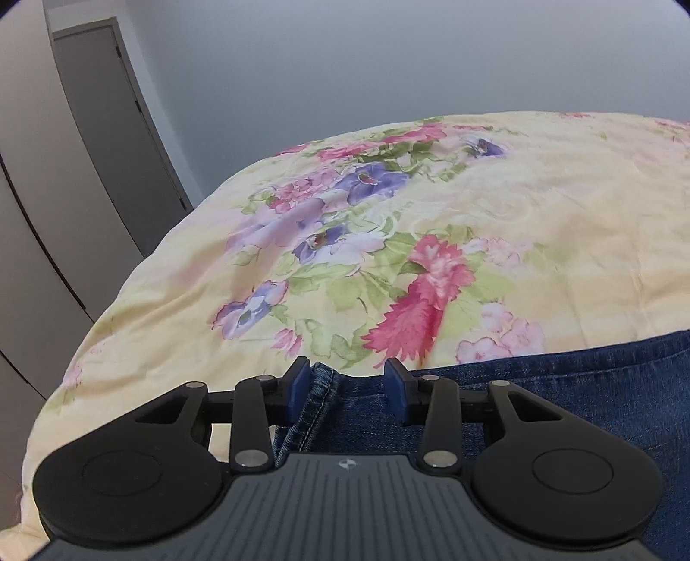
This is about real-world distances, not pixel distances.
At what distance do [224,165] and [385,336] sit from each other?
2.443 m

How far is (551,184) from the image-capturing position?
0.291 metres

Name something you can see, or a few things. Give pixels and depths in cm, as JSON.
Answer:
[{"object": "yellow floral bedspread", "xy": [431, 215], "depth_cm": 29.4}, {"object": "grey door", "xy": [116, 129], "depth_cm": 161.9}]

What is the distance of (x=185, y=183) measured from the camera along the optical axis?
2291mm

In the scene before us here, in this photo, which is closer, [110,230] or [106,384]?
[106,384]

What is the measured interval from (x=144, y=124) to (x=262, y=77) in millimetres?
1017

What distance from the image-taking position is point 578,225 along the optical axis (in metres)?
0.223

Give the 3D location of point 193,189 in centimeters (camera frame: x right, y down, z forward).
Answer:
(-127.2, -83.0, 237.7)

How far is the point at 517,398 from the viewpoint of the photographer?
0.084 metres

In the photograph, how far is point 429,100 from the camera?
5.030 ft

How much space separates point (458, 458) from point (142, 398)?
0.803 feet

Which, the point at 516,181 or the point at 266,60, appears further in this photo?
the point at 266,60

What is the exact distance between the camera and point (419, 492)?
0.165 feet

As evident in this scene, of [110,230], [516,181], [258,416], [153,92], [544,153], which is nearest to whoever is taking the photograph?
[258,416]

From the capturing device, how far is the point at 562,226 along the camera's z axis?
227 mm

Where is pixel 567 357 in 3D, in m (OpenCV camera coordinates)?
(0.115, 0.036, 0.134)

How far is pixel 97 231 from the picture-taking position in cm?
109.8

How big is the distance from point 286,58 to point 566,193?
6.320 ft
